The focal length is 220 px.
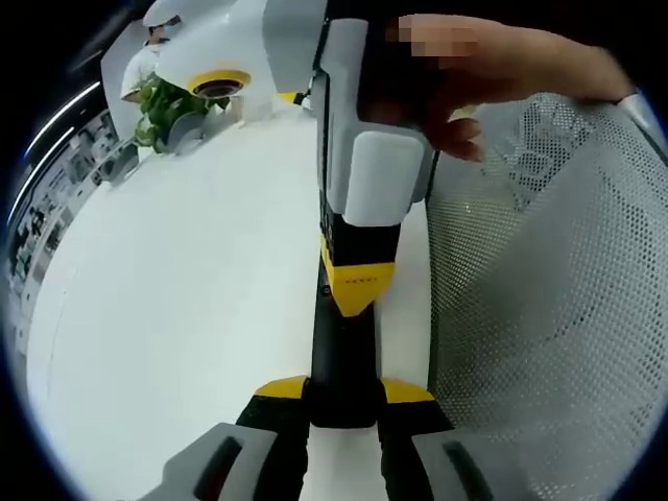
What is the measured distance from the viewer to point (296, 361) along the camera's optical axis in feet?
0.421

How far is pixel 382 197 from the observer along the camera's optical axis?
66mm

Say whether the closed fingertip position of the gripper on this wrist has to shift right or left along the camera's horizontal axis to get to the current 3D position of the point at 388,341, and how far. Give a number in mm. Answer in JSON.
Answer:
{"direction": "right", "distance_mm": 30}

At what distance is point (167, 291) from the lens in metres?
0.153

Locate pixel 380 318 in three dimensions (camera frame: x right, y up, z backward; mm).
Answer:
(23, -35, -143)

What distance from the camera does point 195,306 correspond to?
0.147 meters

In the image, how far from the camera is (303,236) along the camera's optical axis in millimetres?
186

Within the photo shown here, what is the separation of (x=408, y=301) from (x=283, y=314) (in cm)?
8.8

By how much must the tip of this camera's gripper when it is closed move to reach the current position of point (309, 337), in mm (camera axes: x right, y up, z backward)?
(-21, 4, -13)

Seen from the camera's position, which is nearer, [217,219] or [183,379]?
[183,379]

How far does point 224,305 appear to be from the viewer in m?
0.149

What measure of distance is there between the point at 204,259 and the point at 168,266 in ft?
0.157

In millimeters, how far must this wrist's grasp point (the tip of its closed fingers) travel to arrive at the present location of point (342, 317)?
21

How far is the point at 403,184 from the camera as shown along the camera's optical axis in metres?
0.062

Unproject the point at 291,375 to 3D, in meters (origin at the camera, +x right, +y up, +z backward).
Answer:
(-0.034, -0.068, -0.123)

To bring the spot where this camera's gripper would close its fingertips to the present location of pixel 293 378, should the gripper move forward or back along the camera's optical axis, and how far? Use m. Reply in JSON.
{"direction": "back", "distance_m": 0.026}

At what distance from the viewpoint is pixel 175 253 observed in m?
0.179

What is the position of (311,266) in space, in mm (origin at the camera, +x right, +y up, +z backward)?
(-26, 0, -169)

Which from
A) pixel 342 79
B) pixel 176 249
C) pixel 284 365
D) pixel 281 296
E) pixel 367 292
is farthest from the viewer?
pixel 176 249

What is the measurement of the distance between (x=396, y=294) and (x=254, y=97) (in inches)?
19.35

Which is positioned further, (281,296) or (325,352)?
(281,296)

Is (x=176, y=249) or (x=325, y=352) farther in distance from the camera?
(x=176, y=249)

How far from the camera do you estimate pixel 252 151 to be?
0.958 feet

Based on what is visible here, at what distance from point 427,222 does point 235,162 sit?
28.2 centimetres

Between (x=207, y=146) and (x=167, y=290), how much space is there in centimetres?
34.3

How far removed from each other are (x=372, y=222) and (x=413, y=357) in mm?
96

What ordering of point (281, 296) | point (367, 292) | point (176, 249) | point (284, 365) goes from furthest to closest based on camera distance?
point (176, 249) → point (281, 296) → point (284, 365) → point (367, 292)
